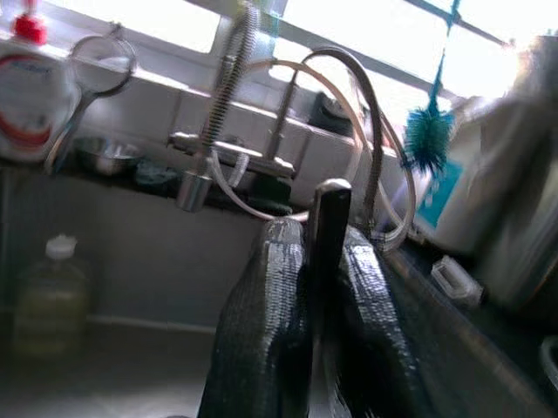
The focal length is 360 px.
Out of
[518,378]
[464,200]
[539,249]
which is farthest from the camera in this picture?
[464,200]

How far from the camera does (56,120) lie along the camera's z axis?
0.425m

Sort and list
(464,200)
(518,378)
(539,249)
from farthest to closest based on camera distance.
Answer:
(464,200) → (539,249) → (518,378)

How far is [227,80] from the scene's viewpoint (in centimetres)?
30.9

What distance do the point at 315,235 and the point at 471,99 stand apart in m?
0.567

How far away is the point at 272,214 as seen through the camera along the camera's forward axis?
0.518m

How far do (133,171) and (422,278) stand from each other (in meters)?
0.417

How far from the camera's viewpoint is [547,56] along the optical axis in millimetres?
461

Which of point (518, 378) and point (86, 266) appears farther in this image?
point (86, 266)

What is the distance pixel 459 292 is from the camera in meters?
0.432

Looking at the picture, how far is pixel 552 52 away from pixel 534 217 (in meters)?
0.223

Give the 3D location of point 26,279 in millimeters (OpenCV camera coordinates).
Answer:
(-307, 85, 419)

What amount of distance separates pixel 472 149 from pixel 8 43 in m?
0.598

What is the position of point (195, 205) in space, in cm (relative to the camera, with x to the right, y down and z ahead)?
(-7.6, -0.3, 31.2)

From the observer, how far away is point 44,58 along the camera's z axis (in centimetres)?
39.9

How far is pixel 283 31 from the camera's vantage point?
0.555 metres

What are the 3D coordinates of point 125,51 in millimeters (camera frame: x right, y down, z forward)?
(-203, -206, 452)

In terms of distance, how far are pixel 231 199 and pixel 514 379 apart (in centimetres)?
38.0

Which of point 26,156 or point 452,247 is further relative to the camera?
point 452,247

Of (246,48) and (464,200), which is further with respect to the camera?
(464,200)

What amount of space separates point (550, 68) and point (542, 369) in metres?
0.378

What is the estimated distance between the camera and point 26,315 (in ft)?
1.404

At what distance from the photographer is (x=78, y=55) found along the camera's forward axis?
441mm
